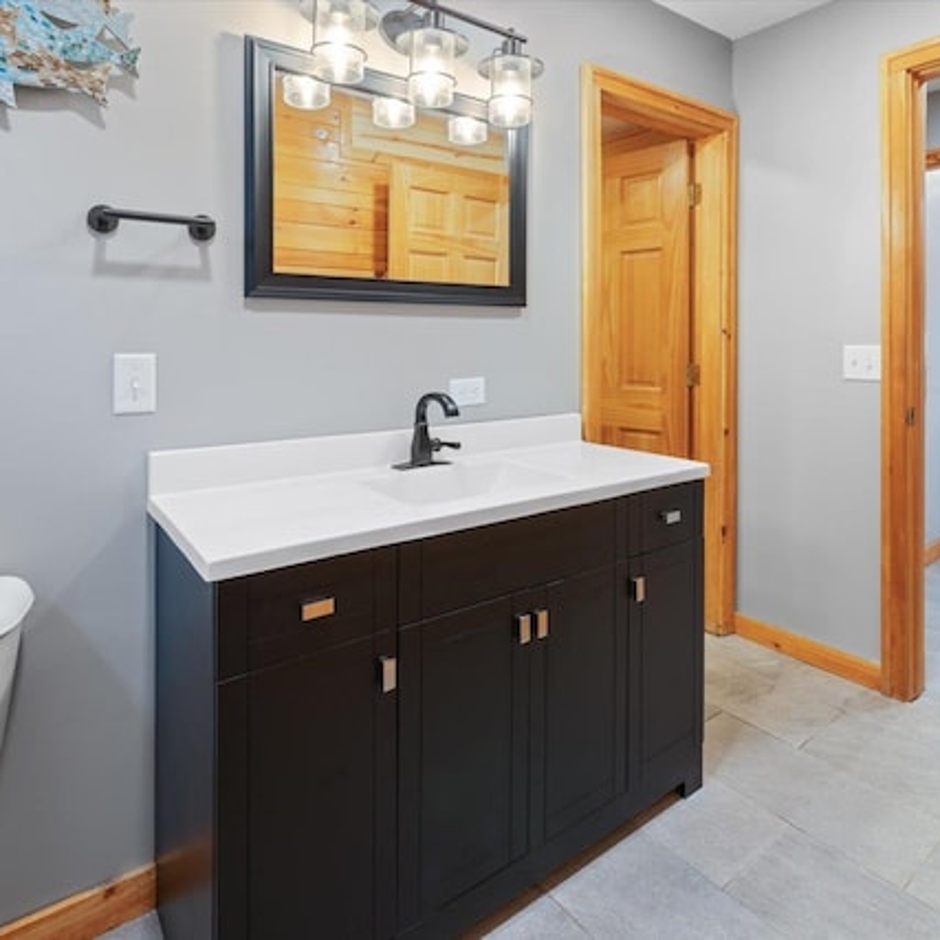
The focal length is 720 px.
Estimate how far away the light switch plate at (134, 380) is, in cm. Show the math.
Edge pixels: (134, 353), (134, 414)
True span: about 13.1 cm
Span in pixels = 414 - 353 = 61 px
Distance = focal length * true span / span in pixels = 720 * 13.1 / 61 = 154.6 cm
